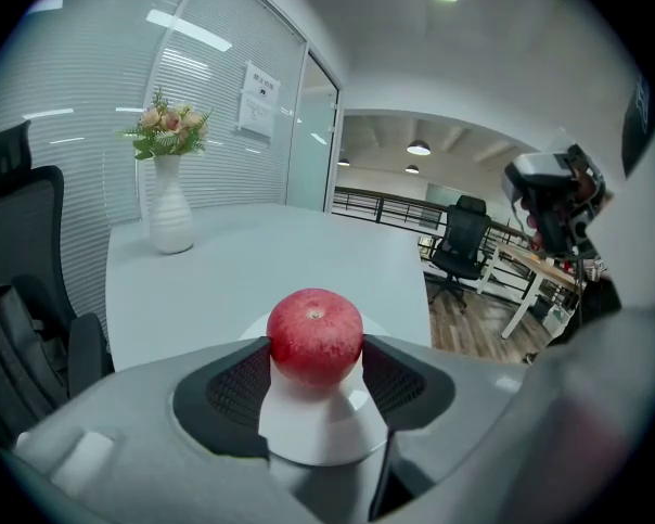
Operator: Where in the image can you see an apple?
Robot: (x=316, y=333)
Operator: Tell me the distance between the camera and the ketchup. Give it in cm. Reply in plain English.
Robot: I can't spot any ketchup.
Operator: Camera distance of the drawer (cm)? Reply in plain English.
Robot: This photo doesn't show any drawer.
